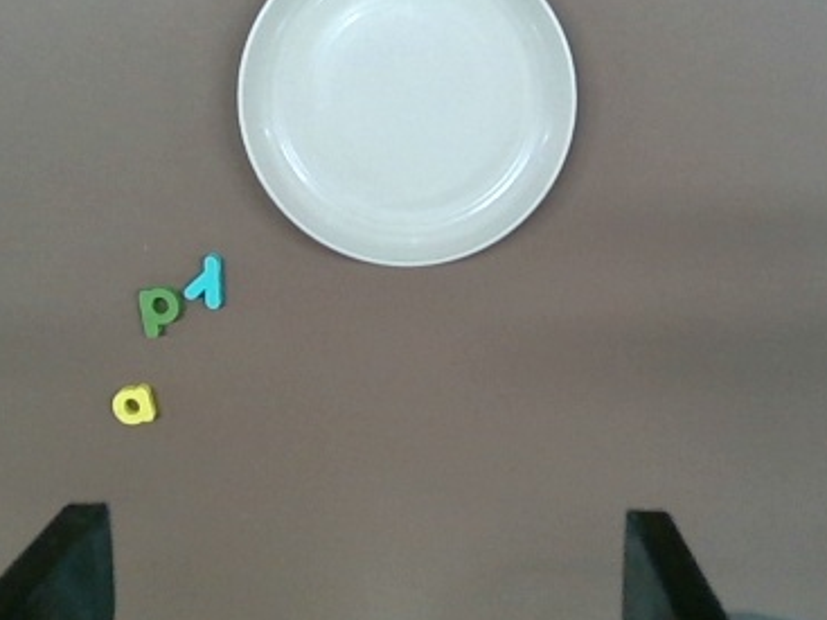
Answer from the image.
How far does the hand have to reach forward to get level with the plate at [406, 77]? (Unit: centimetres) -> 37.9 centimetres
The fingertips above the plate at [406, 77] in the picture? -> no
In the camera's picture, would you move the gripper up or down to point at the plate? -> up
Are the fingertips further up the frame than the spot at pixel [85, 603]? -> yes
